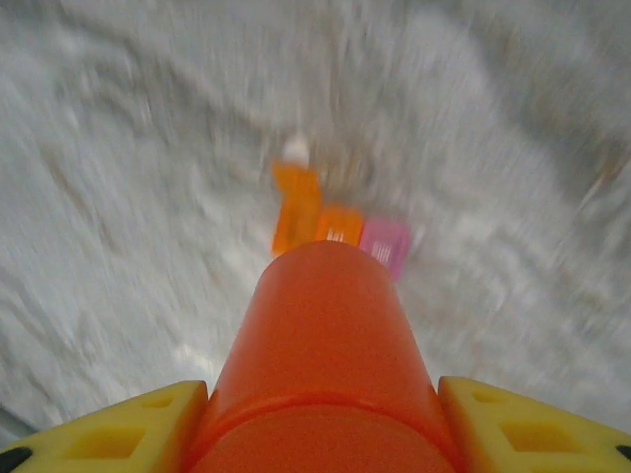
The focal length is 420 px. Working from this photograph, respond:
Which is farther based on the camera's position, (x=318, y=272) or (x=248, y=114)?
(x=248, y=114)

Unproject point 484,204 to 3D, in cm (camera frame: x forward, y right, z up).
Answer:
(27.0, 11.0, 2.1)

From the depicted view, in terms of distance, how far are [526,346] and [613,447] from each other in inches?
8.70

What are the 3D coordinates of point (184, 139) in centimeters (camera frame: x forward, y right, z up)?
(32.4, -10.2, 7.5)

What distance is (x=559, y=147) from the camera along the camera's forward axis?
26.1 centimetres

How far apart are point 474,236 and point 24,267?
14.34 inches

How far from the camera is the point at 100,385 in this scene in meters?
0.331

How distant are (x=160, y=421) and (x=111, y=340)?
29.6 cm

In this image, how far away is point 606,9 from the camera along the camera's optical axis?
258 millimetres

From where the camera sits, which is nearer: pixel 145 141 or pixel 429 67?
pixel 429 67

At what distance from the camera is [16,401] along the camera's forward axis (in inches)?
13.76

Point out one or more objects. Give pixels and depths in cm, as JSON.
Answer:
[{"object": "orange pill bottle", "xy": [320, 340], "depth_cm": 8.3}]

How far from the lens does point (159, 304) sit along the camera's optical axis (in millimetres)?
322

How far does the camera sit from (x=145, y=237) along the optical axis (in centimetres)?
32.8

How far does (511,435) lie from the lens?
6.7 cm

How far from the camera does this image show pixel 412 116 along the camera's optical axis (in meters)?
0.284

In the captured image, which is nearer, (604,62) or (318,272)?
(318,272)

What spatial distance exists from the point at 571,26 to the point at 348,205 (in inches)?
7.11
